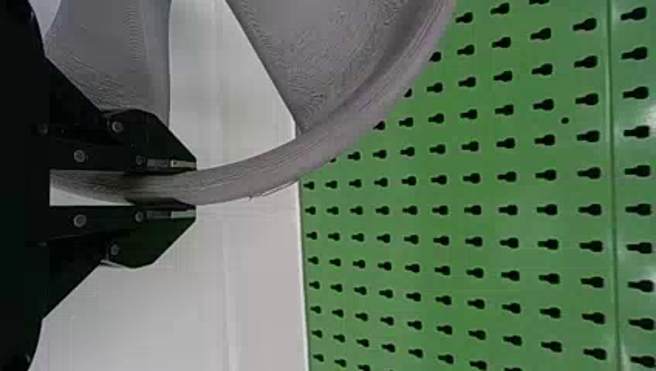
<question>Distance of the surface at (517, 311) from the lens?</question>
<answer>roughly 0.501 m</answer>
<question>What depth does the camera see the surface at (328, 337) at?</question>
<answer>roughly 0.656 m</answer>
<question>Range to the surface at (515, 138)?</question>
<answer>roughly 0.491 m</answer>
<question>What's the depth to the surface at (409, 173)?</question>
<answer>roughly 0.569 m</answer>
<question>Which has the larger depth value, the surface at (529, 221) or the surface at (282, 299)?</question>
<answer>the surface at (282, 299)</answer>
<question>How far away does the surface at (222, 211) sit from the point where this was shot?</question>
<answer>roughly 0.501 m</answer>
<question>how far is the surface at (222, 211) from the surface at (517, 311) in real life</question>
<answer>roughly 0.471 m</answer>
